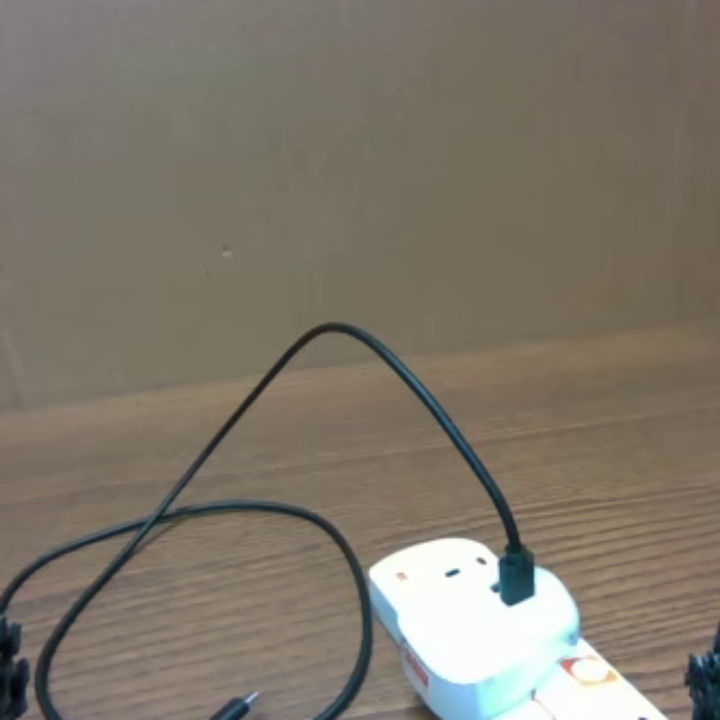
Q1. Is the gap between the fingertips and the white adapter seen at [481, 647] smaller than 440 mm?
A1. Yes

